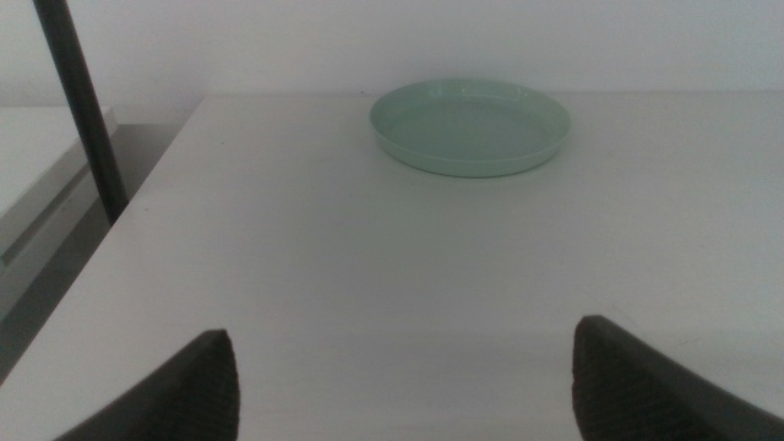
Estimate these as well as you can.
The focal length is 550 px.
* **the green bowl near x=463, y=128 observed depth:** 54.6 cm
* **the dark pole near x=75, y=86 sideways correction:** Left 22.1 cm
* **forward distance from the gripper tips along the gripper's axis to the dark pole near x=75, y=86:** 29.4 cm
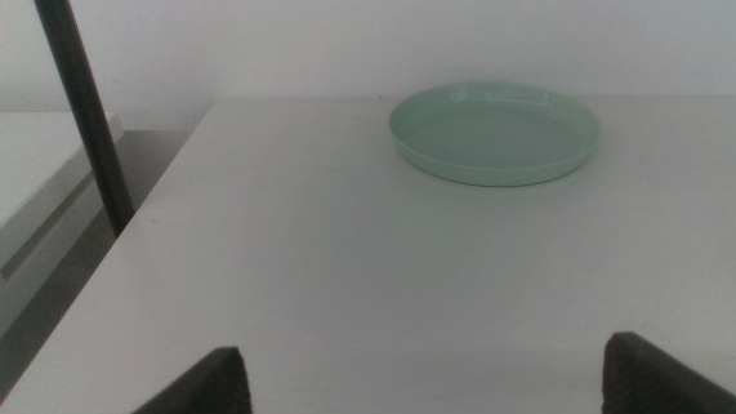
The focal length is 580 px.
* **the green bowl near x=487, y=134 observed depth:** 54.5 cm
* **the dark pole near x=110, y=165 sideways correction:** Left 22.1 cm
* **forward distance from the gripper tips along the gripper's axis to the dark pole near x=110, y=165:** 31.4 cm
